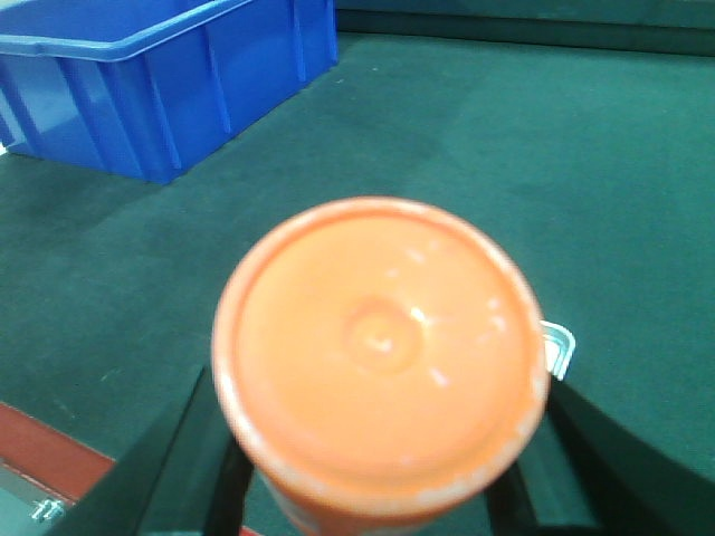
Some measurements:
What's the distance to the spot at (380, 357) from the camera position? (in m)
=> The depth of the spot at (380, 357) is 0.081 m.
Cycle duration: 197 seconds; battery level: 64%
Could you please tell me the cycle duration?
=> 197 seconds
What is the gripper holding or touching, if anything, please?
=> An orange cylindrical object
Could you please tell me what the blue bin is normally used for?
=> It is normally used for storing or carrying items.
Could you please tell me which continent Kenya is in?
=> Africa
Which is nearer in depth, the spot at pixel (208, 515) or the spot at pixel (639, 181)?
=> In the comparison between the spot at pixel (208, 515) and the spot at pixel (639, 181), the closer to the camera is the spot at pixel (208, 515).
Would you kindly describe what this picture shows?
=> A round orange object is seen close up in front of the camera, above a dark green surface with a blue plastic bin at the upper left.
